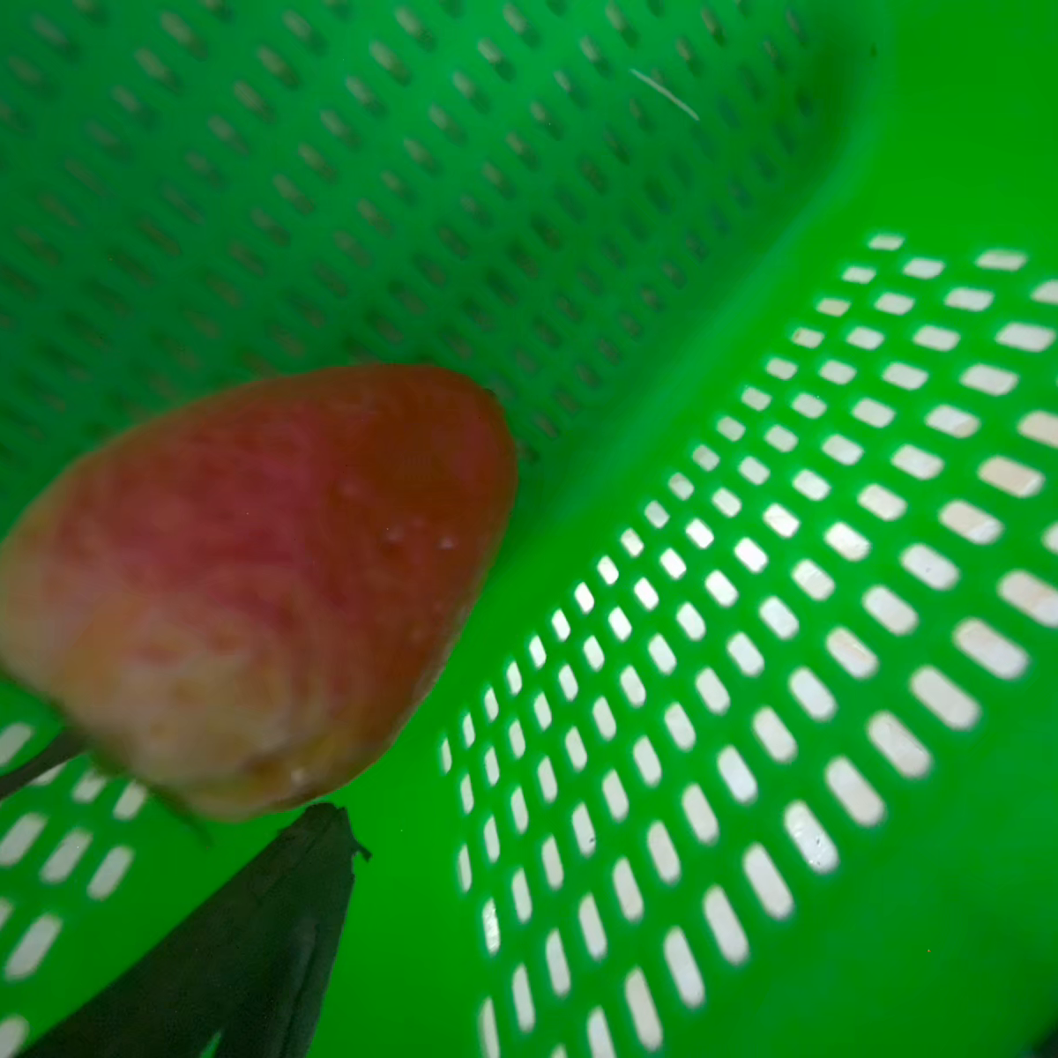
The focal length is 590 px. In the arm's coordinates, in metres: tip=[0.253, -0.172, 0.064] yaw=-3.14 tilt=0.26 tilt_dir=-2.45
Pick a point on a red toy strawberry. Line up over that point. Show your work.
Red toy strawberry: pixel (250, 588)
Spot straight below the gripper: (593, 798)
Error right in the image ~ -0.046 m
Error up in the image ~ 0.043 m
Image right, in the arm's axes = (cos(yaw), sin(yaw)) = (cos(-3.14), sin(-3.14)) = (-1.000, -0.002)
Image up, in the arm's axes = (-sin(yaw), cos(yaw)) = (0.002, -1.000)
Move = error right * image right + error up * image up = -0.046 * (-1.000, -0.002) + 0.043 * (0.002, -1.000) = (0.046, -0.043) m
Goal = tip + move = (0.253, -0.172) + (0.046, -0.043) = (0.299, -0.215) m
Distance to move = sqrt(0.046**2 + (-0.043)**2) = 0.063 m
Already lined up (within 0.02 m)? 0.063 >= 0.02, so no
